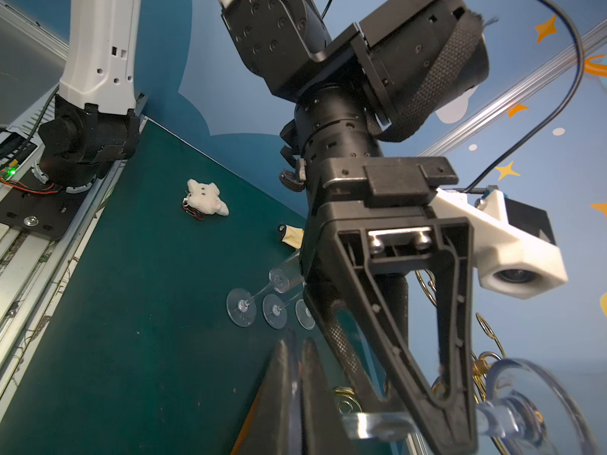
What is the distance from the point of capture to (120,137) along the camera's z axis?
1.058 ft

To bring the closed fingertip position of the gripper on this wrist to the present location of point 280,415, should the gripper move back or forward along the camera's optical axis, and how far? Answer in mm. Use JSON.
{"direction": "back", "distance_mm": 35}

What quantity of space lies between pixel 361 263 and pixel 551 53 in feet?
3.15

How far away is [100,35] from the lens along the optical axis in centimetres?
24.6

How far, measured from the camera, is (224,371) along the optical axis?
41.8cm

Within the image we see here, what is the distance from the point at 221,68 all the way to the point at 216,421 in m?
0.64

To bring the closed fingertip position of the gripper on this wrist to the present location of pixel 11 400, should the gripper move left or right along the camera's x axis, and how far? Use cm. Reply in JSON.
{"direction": "left", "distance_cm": 27.3}

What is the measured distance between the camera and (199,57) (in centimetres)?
54.6

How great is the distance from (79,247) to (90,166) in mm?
106

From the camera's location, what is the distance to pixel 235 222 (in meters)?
0.62

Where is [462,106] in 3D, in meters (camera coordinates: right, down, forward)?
(0.468, -0.337, 0.762)

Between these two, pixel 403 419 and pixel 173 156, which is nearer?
pixel 403 419

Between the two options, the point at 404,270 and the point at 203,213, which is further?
the point at 203,213

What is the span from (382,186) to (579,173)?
756 mm

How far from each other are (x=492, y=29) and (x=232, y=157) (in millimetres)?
733

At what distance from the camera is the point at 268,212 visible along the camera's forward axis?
747 millimetres

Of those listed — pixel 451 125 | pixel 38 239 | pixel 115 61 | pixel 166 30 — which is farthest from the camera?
pixel 451 125

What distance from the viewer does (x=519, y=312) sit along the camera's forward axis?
1.945ft

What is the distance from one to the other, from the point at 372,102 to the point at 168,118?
2.111ft

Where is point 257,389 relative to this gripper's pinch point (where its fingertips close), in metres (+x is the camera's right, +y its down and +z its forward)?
(-0.073, 0.211, 0.350)

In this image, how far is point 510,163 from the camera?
2.319 ft

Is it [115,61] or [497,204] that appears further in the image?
[115,61]

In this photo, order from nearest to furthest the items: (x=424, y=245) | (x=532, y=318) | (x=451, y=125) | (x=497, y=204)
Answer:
(x=424, y=245) → (x=497, y=204) → (x=532, y=318) → (x=451, y=125)

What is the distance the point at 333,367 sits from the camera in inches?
23.53

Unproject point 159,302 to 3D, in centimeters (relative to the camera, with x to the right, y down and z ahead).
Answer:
(-22.2, 10.6, 38.8)

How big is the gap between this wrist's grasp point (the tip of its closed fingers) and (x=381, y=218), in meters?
0.07

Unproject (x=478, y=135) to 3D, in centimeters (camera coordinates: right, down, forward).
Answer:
(53.2, -26.6, 79.5)
